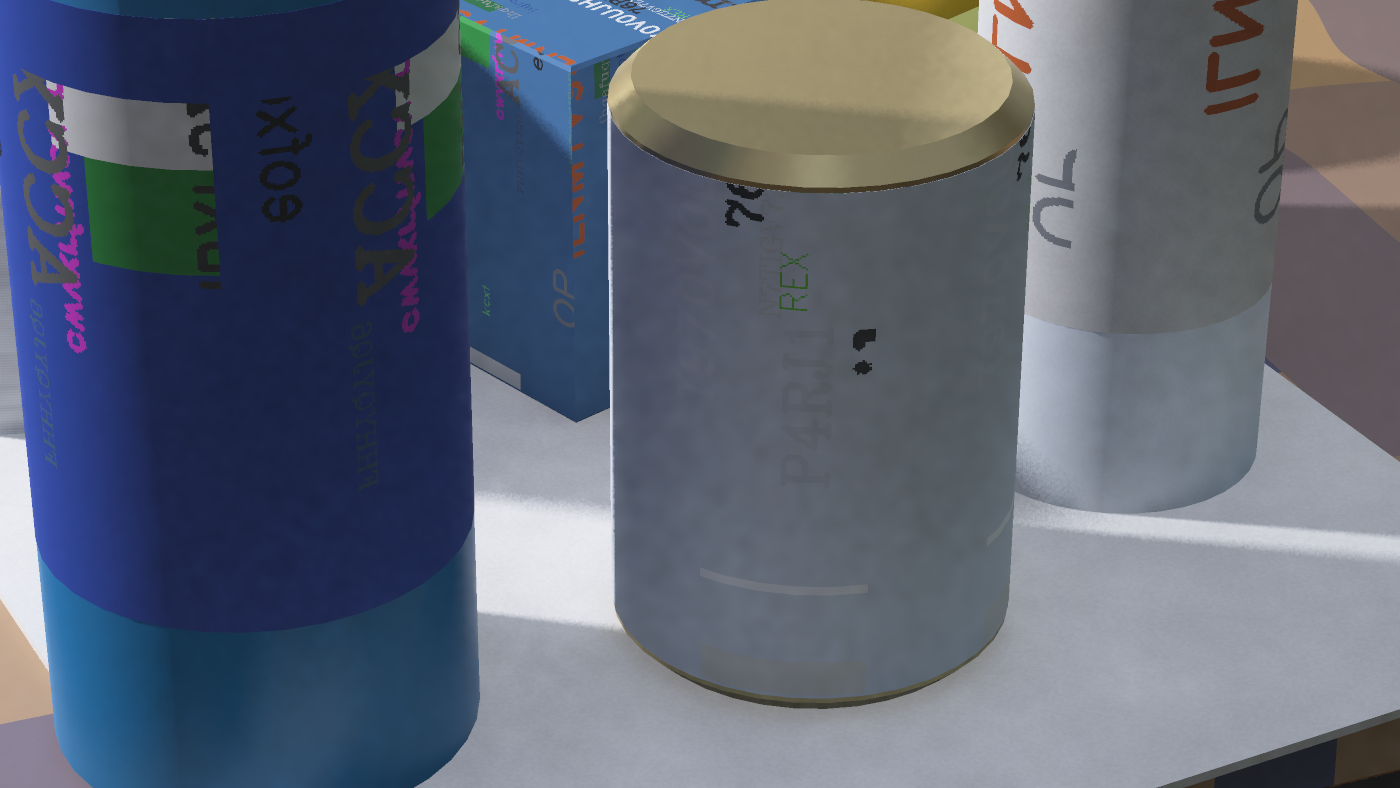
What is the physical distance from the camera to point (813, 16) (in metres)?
0.65

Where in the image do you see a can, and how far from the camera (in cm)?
[815,346], 61.5 cm

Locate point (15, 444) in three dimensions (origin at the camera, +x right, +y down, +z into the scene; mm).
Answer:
(-138, 10, 738)

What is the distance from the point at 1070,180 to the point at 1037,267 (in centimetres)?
2.1

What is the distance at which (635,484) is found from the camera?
2.133ft

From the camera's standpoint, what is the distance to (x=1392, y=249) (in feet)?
2.69

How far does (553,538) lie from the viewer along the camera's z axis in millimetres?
707

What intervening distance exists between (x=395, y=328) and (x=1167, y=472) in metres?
0.19

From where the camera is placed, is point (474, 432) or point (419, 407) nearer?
point (419, 407)

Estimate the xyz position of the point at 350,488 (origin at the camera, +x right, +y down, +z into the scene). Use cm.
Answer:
(-5.7, 1.5, 59.7)

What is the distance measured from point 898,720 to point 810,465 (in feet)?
0.18

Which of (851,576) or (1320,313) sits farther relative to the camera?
(1320,313)

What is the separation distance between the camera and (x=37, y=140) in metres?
0.57

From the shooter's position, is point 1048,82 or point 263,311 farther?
point 1048,82

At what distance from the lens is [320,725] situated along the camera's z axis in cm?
61.6

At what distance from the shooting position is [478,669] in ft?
2.15

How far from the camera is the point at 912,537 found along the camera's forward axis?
25.12 inches
